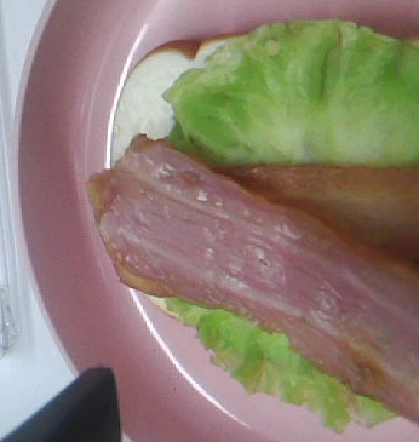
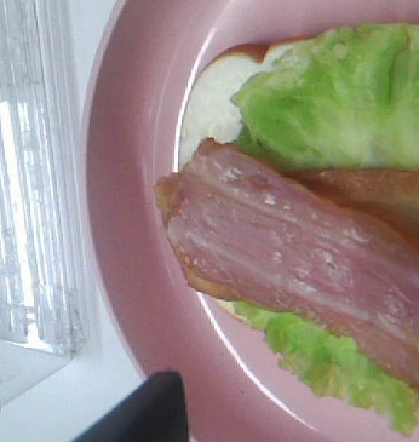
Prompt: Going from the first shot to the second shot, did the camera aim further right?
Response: no

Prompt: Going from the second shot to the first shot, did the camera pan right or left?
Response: right

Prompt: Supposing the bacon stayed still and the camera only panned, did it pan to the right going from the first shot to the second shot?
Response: no

